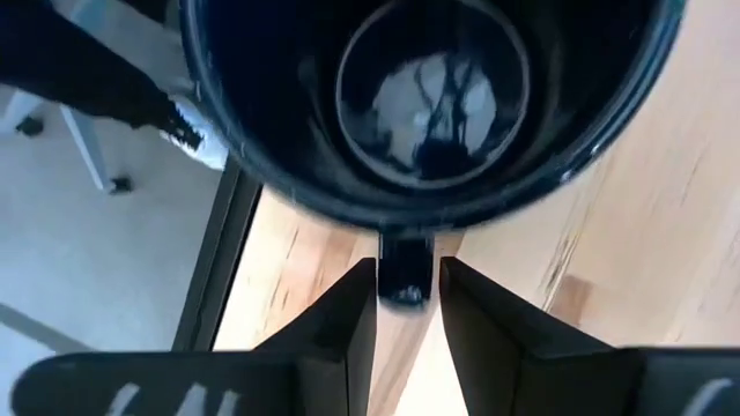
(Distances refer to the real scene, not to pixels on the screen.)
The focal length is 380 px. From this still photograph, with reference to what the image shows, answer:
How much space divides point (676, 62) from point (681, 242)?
6.9cm

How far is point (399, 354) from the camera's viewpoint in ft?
0.559

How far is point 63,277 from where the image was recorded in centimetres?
113.2

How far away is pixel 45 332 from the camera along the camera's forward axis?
1.156 meters

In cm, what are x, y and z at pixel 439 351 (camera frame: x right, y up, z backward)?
(2.8, -6.3, -16.7)

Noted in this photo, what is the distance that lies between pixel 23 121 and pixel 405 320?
4.661 ft

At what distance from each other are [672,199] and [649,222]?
0.012 meters

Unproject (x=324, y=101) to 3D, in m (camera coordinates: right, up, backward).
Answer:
(-0.019, 0.040, -0.140)

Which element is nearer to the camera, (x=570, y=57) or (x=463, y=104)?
(x=570, y=57)

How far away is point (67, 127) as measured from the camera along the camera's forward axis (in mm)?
1081

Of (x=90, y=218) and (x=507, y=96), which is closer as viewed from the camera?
(x=507, y=96)

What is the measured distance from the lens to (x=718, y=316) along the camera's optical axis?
5.74 inches

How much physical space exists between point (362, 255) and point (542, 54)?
4.16 inches

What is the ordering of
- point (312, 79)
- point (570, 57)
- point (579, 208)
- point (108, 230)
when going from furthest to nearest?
point (108, 230) > point (579, 208) > point (312, 79) > point (570, 57)

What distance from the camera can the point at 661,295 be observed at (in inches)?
5.86

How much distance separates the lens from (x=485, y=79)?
13.8cm

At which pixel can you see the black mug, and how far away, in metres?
(428, 104), 0.144 metres

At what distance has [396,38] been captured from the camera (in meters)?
0.144
